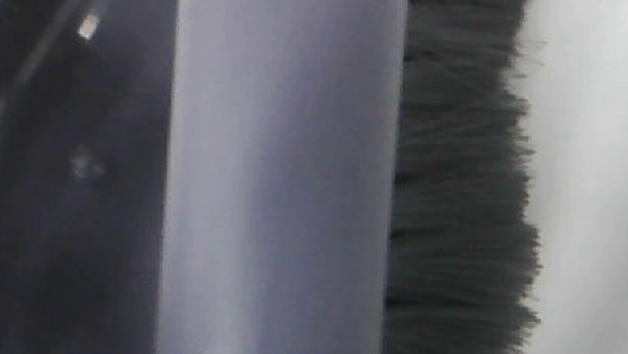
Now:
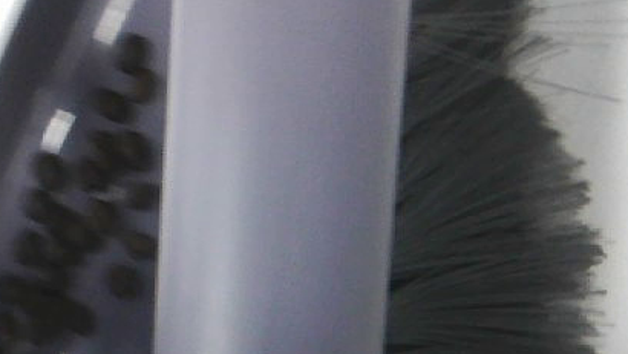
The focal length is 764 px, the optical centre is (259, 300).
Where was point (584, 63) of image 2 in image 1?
out of view
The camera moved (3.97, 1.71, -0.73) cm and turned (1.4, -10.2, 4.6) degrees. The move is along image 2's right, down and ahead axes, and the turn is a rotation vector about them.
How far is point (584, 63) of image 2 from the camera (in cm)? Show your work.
In image 1: out of view, so can't triangulate
Estimated depth ~ 15.6 cm
